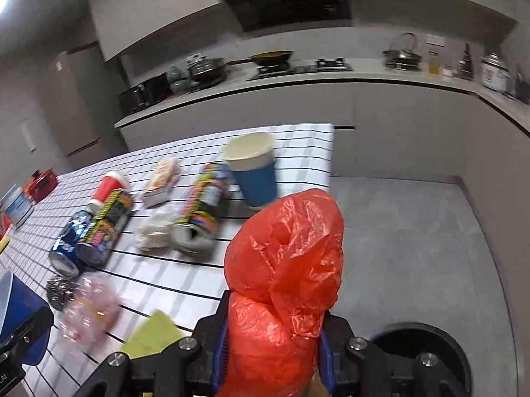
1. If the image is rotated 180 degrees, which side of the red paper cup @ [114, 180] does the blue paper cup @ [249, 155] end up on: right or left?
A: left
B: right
A
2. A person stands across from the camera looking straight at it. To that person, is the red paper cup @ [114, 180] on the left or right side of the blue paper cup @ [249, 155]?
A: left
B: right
B
